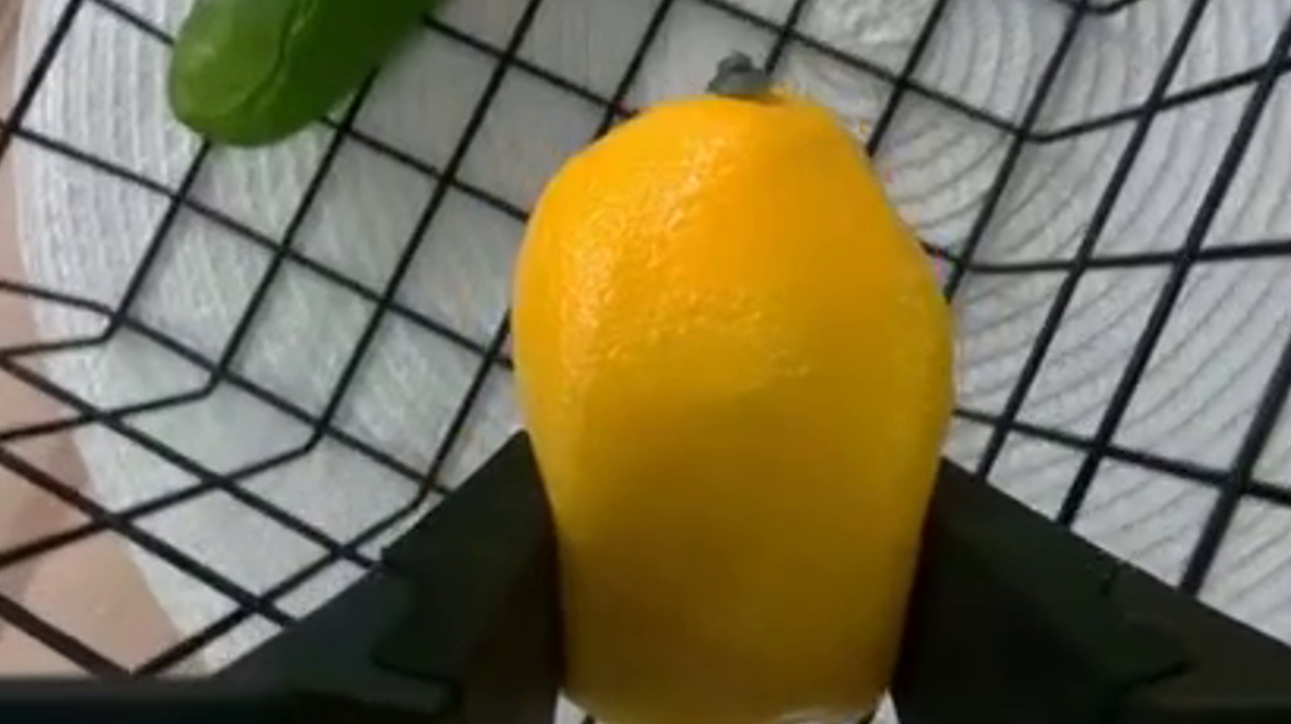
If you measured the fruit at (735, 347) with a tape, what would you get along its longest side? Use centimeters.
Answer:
5.6cm
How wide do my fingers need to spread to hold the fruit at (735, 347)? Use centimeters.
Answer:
3.6cm
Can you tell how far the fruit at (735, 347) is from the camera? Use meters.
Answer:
0.081m
